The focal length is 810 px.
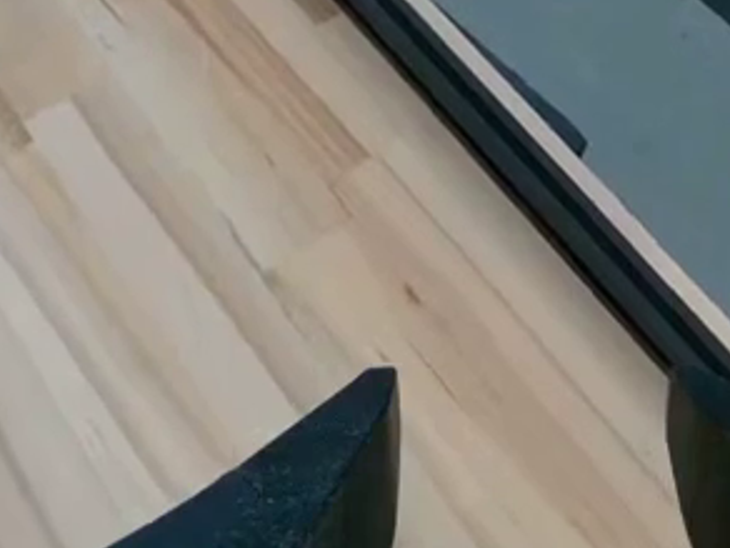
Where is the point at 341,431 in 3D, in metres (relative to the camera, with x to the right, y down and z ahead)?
(-0.002, 0.016, 0.085)

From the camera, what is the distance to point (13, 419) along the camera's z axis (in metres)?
0.326

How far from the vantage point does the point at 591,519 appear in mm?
307

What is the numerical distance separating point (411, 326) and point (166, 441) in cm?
10.5

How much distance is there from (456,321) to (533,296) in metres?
0.036

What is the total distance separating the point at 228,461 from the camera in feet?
1.045

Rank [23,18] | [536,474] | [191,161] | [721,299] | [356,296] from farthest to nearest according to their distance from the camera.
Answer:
[721,299]
[23,18]
[191,161]
[356,296]
[536,474]

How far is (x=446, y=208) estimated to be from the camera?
1.197 ft

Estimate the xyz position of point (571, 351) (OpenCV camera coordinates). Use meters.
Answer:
(0.087, 0.033, 0.336)

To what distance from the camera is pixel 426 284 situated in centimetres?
34.9

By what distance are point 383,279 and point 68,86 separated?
0.174 metres

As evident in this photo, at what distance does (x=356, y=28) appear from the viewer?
40.8 cm

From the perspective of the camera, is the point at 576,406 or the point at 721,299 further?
the point at 721,299

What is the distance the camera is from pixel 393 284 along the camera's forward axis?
349 millimetres

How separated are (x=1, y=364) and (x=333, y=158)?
15.8 cm

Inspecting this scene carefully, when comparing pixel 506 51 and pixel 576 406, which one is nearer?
pixel 576 406

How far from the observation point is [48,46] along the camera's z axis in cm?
40.2

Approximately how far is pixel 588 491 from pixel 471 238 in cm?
11.8

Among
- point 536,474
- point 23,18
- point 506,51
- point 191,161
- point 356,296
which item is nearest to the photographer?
point 536,474

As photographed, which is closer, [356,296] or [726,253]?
[356,296]

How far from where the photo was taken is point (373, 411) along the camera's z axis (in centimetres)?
9.0

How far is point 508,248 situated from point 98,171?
0.183m

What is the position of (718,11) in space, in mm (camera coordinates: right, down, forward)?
(712, -530, 1547)
